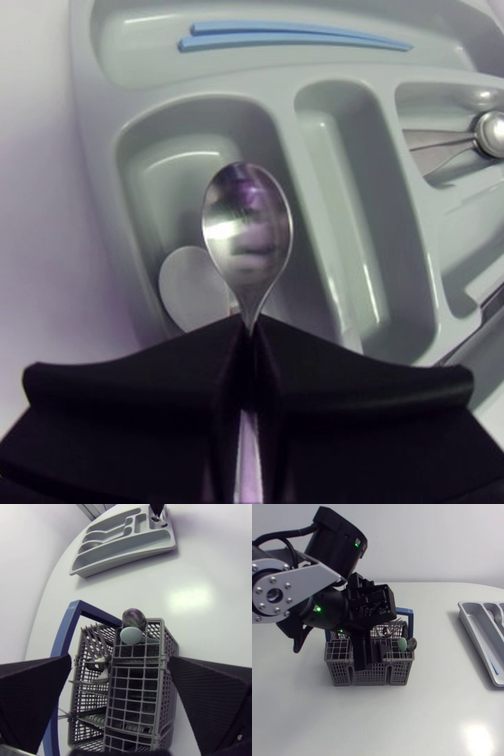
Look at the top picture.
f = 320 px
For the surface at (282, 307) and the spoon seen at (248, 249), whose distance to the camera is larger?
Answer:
the surface at (282, 307)
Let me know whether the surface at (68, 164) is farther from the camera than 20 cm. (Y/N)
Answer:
N
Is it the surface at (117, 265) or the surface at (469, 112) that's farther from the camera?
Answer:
the surface at (469, 112)
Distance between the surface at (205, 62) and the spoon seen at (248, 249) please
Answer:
approximately 10.6 cm
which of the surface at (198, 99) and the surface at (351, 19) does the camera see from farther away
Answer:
the surface at (351, 19)
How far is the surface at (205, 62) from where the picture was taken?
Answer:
approximately 13.8 cm
